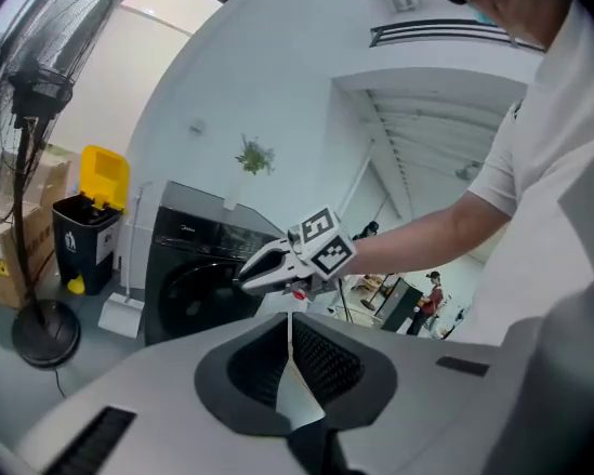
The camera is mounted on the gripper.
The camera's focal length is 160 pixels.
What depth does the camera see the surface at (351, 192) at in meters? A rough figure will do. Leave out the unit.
2.3
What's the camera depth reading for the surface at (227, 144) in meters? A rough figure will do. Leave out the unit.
1.1
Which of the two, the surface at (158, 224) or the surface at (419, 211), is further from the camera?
surface at (419, 211)
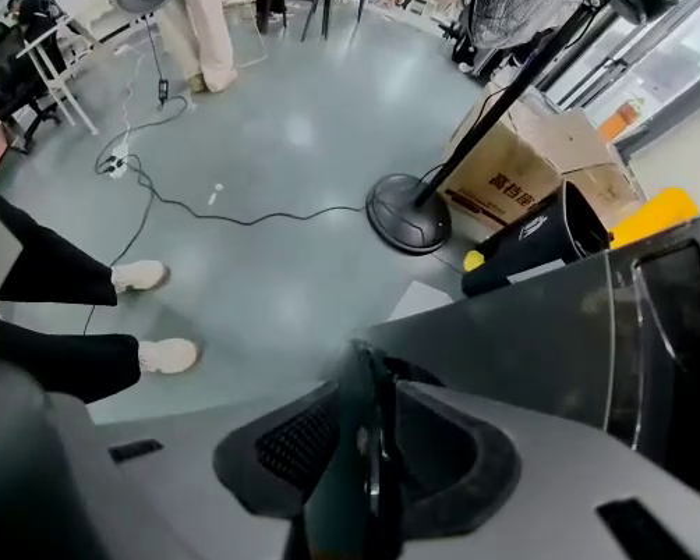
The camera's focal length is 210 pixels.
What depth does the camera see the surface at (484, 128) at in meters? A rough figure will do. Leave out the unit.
0.5
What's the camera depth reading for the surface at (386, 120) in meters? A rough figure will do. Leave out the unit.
1.1
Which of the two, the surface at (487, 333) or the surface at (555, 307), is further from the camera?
surface at (487, 333)
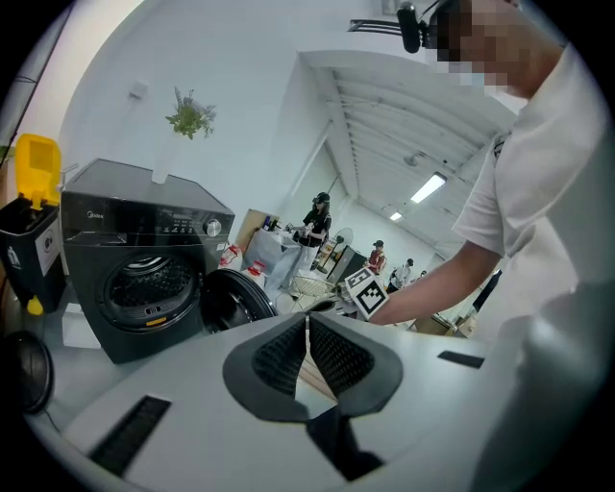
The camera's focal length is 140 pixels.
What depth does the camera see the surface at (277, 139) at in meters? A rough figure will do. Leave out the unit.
1.3
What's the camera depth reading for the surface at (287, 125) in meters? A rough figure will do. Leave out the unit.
1.3
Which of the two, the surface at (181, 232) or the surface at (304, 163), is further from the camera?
surface at (304, 163)
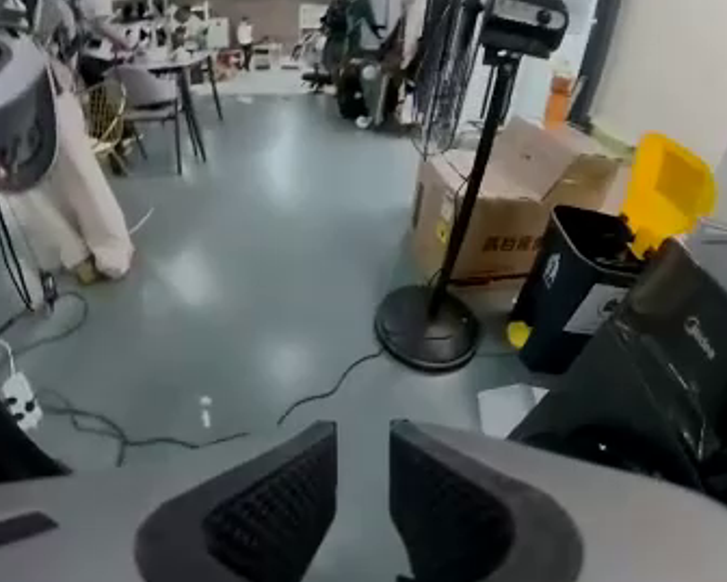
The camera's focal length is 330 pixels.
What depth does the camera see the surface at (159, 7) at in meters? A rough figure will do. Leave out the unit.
3.5
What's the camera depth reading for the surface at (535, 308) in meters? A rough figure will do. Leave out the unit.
1.2
